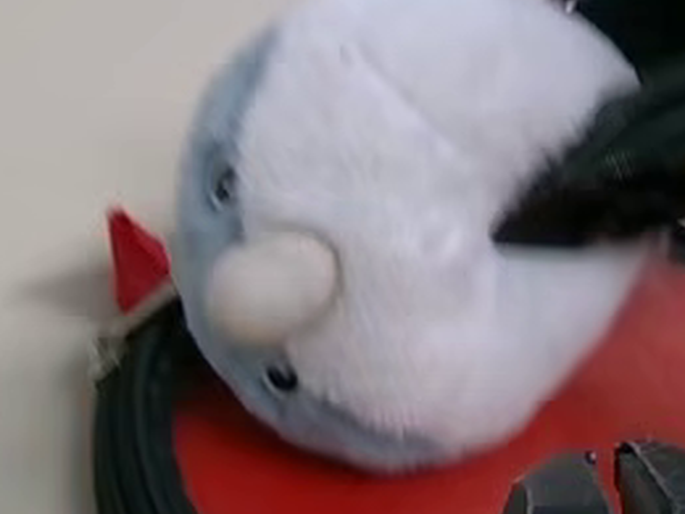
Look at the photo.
depth excess of the surface at column 578, row 98 over the surface at column 662, row 504	3.3 inches
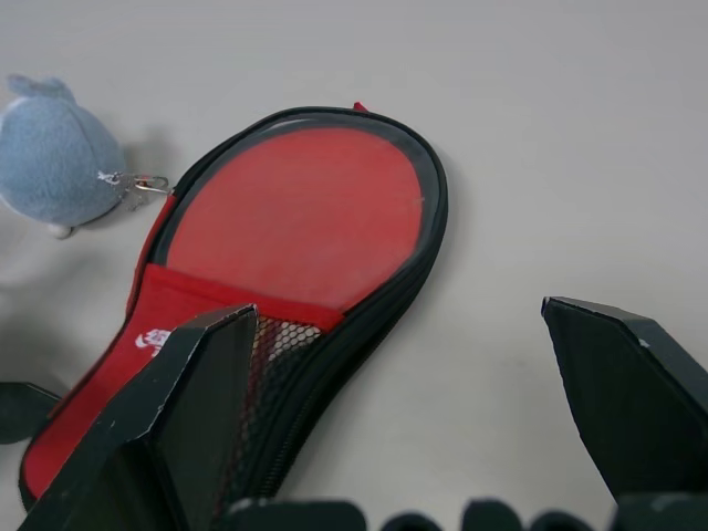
depth excess of the surface at column 35, row 107 over the surface at column 238, row 374	6.8 inches
